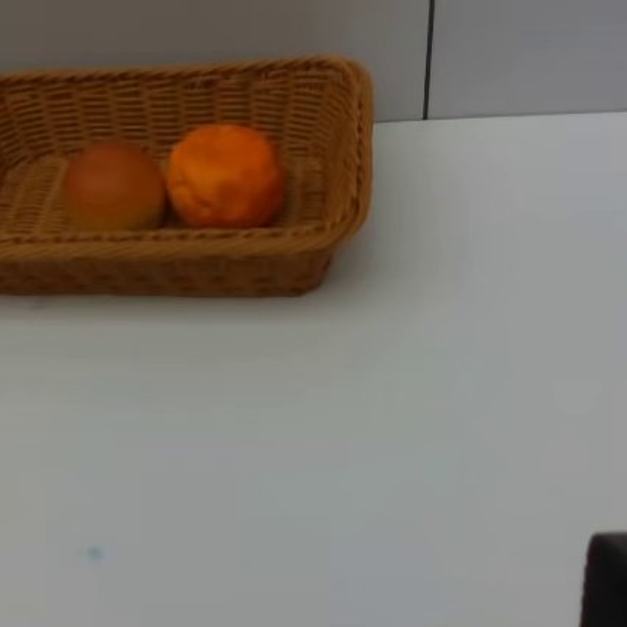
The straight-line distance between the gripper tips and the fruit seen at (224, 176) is 44.1 cm.
